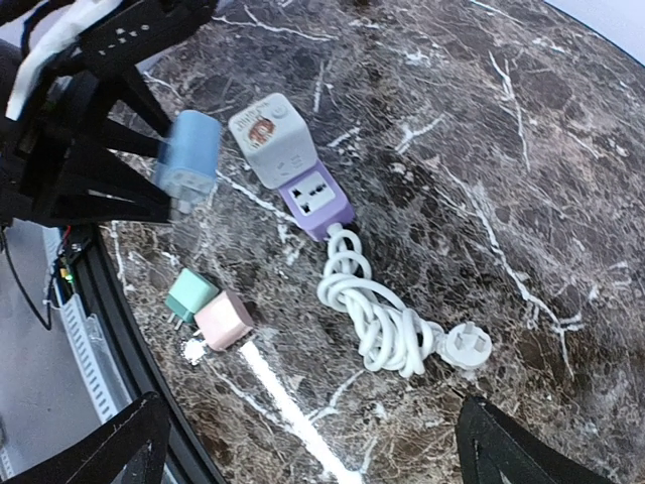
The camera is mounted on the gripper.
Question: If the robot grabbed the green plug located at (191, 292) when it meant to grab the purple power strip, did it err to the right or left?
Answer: Left.

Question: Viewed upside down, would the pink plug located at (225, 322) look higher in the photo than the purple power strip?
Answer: Yes.

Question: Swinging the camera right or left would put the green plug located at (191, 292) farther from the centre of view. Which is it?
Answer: Right.

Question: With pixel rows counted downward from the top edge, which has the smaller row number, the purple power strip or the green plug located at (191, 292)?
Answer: The purple power strip.

